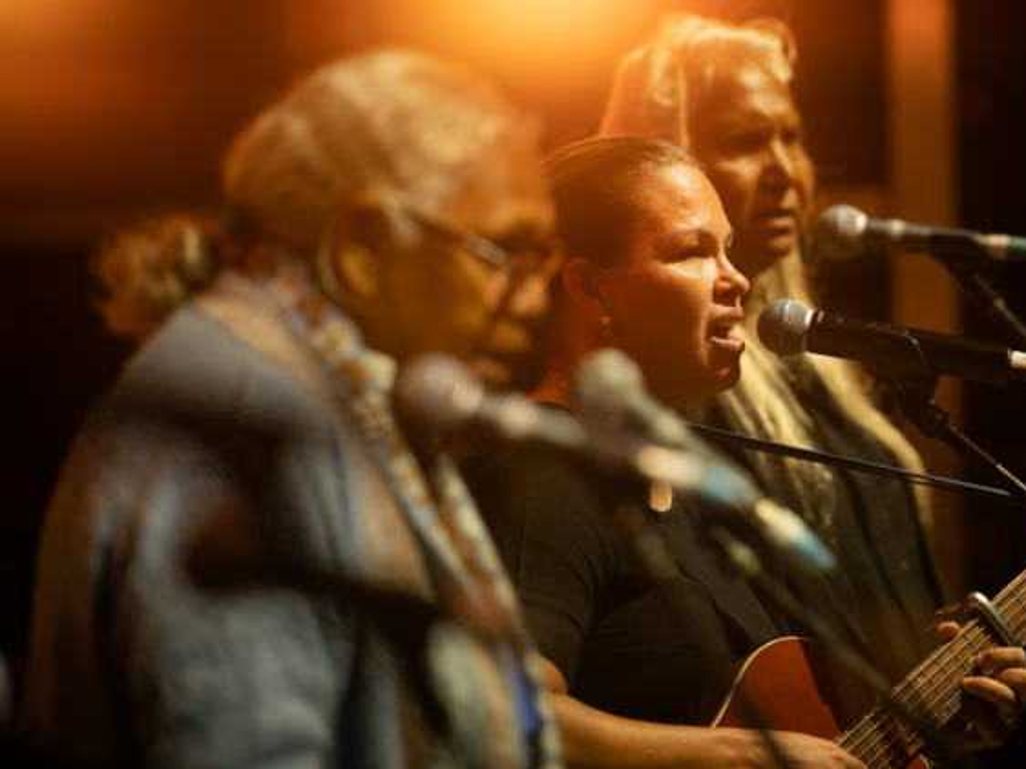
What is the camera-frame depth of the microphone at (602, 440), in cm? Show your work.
Edges: (393, 395), (835, 562)
Actual size across the line of sight: about 41.7 cm
Size in pixels = sqrt((835 - 393)^2 + (562 - 395)^2) = 472 px
Focal length: about 4460 px
Depth = focal length * actual size / size in pixels = 4460 * 41.7 / 472 = 394.0 cm
